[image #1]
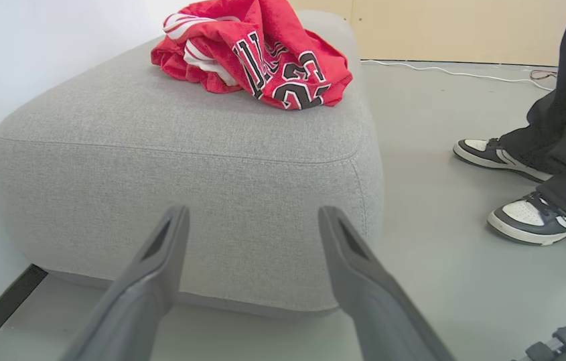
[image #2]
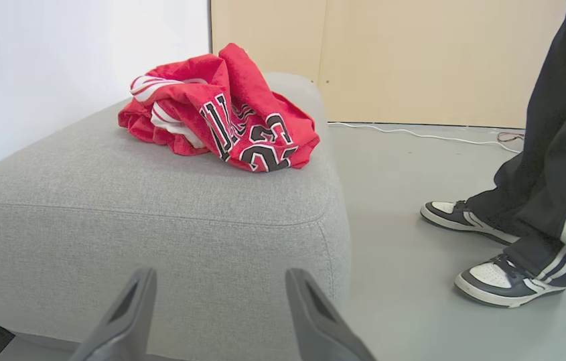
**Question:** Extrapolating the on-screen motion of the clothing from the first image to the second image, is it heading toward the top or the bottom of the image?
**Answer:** the bottom

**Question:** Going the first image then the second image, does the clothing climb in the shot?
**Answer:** no

